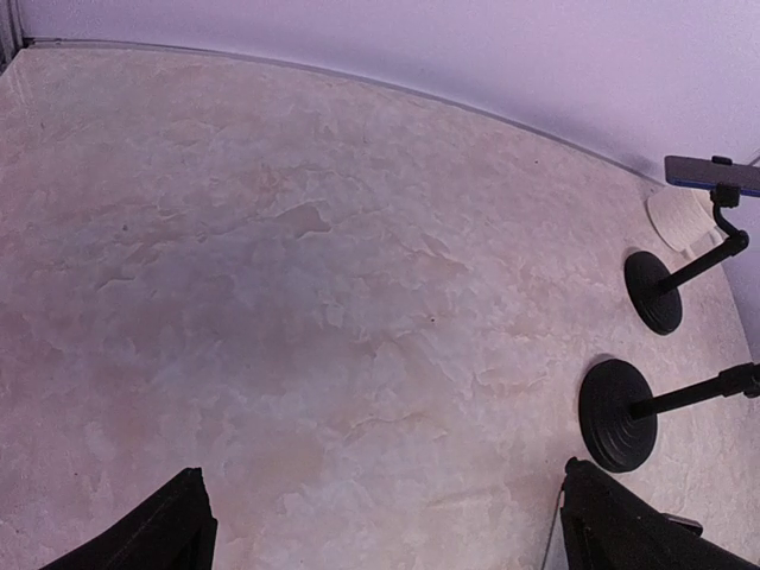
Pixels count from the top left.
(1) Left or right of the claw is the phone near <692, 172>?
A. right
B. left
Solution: A.
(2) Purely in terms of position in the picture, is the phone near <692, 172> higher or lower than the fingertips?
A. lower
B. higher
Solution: B.
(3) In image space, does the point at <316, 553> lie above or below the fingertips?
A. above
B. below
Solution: B.
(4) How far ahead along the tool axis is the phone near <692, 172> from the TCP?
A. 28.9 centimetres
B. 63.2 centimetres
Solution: A.
